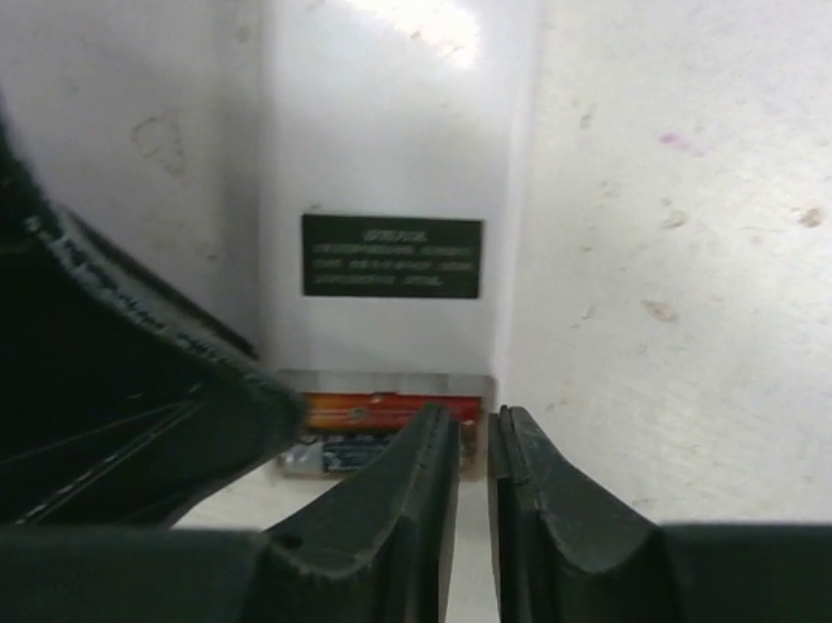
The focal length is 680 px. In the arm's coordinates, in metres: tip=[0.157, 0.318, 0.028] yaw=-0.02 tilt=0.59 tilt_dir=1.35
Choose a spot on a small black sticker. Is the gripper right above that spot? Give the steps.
Small black sticker: pixel (372, 256)
Spot straight below the gripper: (468, 405)
Gap right in the image ≈ -0.021 m
Gap up in the image ≈ 0.036 m
Image right, in the arm's axes = (cos(yaw), sin(yaw)) = (cos(-0.02), sin(-0.02)) = (1.000, -0.020)
Image up, in the arm's axes = (-sin(yaw), cos(yaw)) = (0.020, 1.000)
Move = gap right × image right + gap up × image up = -0.021 × (1.000, -0.020) + 0.036 × (0.020, 1.000) = (-0.020, 0.036) m
Goal = tip + move = (0.157, 0.318) + (-0.020, 0.036) = (0.137, 0.354) m
Length of the move = √((-0.020)² + 0.036²) = 0.041 m
Lined up (within 0.02 m)? 0.041 ≥ 0.02, so no
